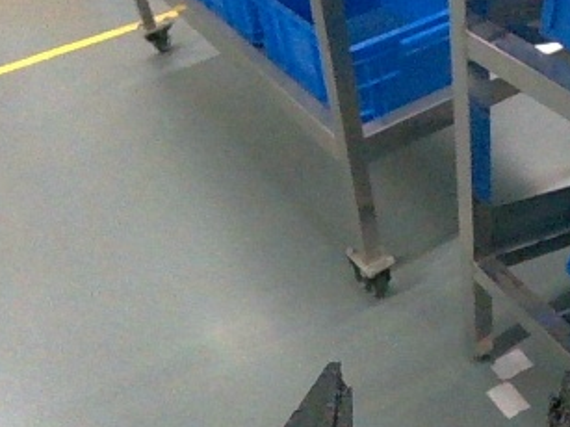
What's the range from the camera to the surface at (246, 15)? 1.64 metres.
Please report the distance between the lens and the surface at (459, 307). 1.46 metres.
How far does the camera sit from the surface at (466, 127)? 1.02 metres.
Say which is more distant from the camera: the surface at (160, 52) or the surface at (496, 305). The surface at (160, 52).
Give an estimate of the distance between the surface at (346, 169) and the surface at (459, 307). 0.38 metres.
